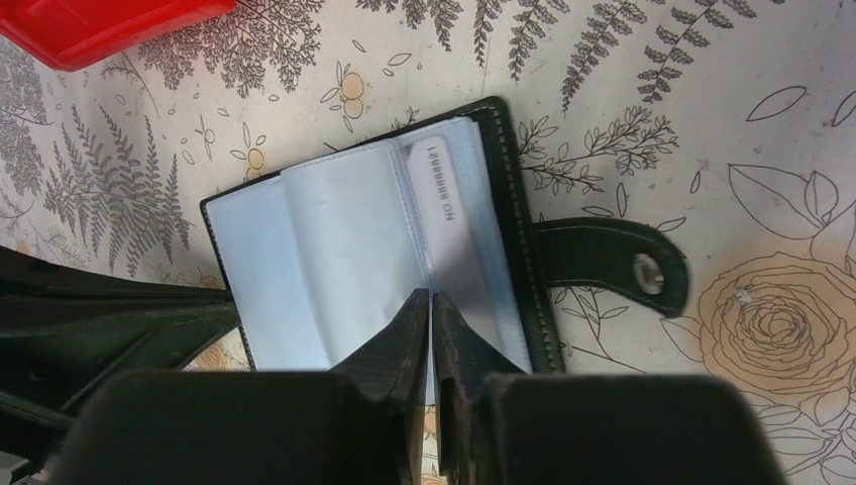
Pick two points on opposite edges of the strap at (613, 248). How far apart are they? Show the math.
Actual span ≈ 2.1 cm
Edges: (604, 287), (621, 220)
Span in pixels = √((621 - 604)² + (287 - 220)²) = 69 px
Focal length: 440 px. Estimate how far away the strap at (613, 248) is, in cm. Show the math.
Depth = focal length × actual span / span in pixels = 440 × 2.1 / 69 = 13.4 cm
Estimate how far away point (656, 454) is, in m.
0.030
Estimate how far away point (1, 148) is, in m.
0.309
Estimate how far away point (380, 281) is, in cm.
16.1
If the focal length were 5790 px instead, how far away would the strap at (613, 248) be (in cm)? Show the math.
Depth = focal length × actual span / span in pixels = 5790 × 2.1 / 69 = 176.2 cm
